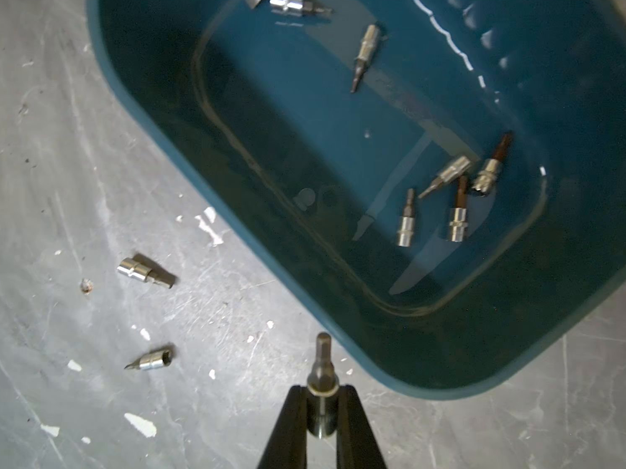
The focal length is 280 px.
Prompt: Estimate depth: the surface at (158, 19). Use millimeters. Answer in JSON.
Response: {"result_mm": 158}

Prompt: Farther one, the surface at (500, 247) or the surface at (65, 454)? Answer in JSON.
Response: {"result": "surface at (65, 454)"}

Prompt: How far from the camera would you say the surface at (447, 413) is (millimeters)? Answer in JSON.
Response: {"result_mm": 202}

Prompt: The surface at (416, 284) is how far from the camera (millimeters)? Answer in JSON.
Response: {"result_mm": 186}

Prompt: How far is the surface at (390, 259) from me, looking through this camera (millimeters)? Answer in JSON.
Response: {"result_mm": 187}

Prompt: I want to know how far the surface at (98, 145) is from the camera. Use millimeters. Answer in JSON.
Response: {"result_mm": 194}

